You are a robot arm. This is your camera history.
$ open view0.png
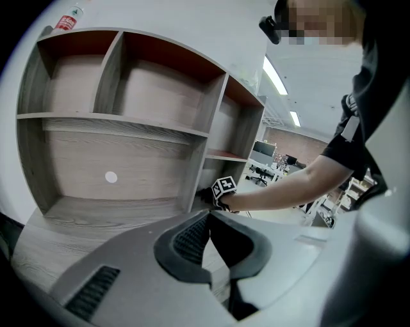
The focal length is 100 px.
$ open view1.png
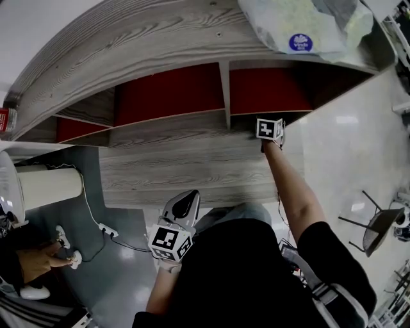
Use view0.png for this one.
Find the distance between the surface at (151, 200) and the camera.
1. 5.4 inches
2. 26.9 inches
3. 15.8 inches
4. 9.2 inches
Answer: 3
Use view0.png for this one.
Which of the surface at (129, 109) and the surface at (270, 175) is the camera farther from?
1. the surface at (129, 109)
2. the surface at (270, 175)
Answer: 2
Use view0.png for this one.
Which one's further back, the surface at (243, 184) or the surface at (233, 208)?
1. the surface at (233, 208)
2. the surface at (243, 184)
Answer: 2
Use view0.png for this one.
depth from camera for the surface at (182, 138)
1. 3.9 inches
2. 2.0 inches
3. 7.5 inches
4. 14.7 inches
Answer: 4
